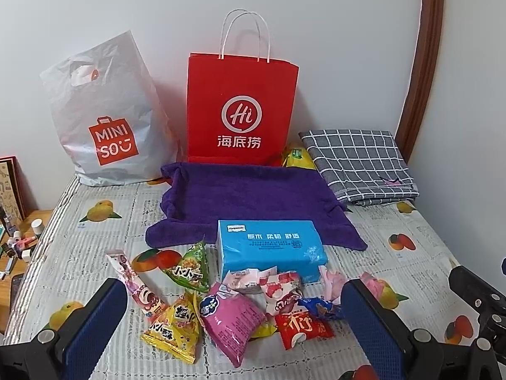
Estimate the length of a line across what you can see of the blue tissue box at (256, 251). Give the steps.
Real size ≈ 15.4 cm
Opposite edges: (217, 251), (324, 252)
Size in the image = √((324 - 217)² + (252 - 251)²) = 107 px
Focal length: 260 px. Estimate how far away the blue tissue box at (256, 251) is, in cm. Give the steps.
Distance from the camera = focal length × real size / size in the image = 260 × 15.4 / 107 = 37.4 cm
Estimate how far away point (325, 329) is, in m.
0.29
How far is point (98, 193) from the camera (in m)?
0.50
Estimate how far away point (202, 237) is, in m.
0.42
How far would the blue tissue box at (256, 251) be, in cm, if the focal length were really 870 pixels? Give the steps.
Distance from the camera = focal length × real size / size in the image = 870 × 15.4 / 107 = 125.2 cm
